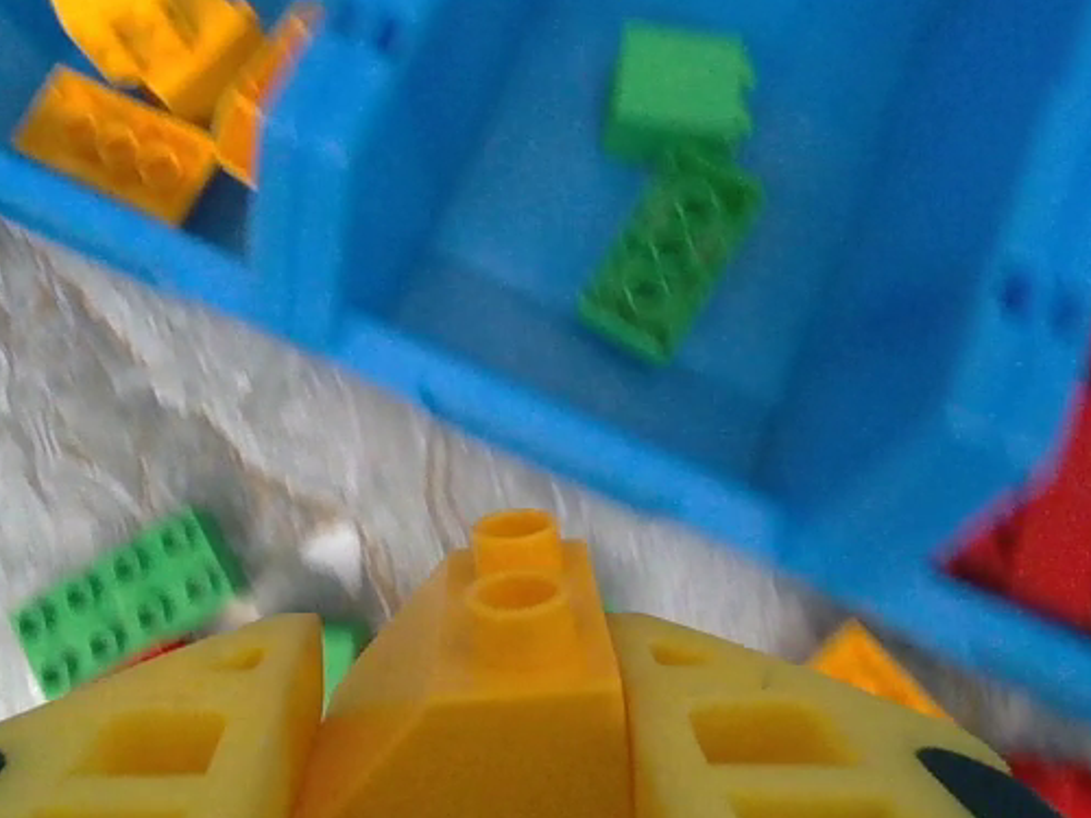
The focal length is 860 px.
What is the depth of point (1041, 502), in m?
0.232
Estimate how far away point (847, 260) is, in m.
0.273
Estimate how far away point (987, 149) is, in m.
0.202
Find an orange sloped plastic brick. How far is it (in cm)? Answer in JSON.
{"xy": [474, 731], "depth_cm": 7.0}
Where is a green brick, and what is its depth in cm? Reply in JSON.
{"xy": [158, 585], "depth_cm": 25.5}
